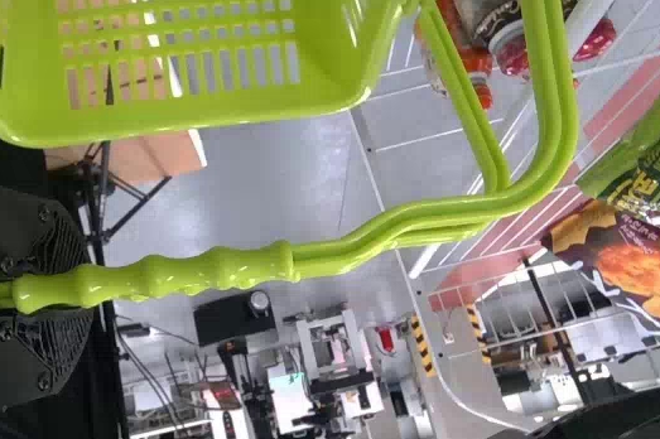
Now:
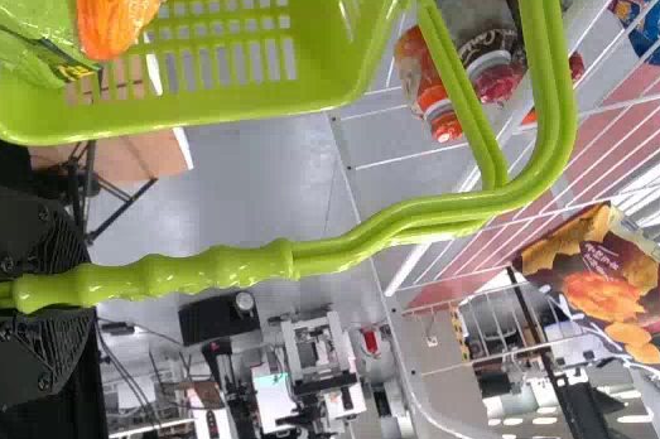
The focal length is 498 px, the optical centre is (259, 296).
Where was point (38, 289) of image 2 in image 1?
moved
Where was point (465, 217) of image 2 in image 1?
moved
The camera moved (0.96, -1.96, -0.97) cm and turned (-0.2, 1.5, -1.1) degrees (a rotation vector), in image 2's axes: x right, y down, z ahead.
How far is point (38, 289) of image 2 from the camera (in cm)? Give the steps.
Same point in image 1: it moved, so can't triangulate
Depth by eye ≈ 15.4 cm
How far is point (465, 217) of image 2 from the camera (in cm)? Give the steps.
Same point in image 1: it moved, so can't triangulate
Depth by eye ≈ 17.8 cm
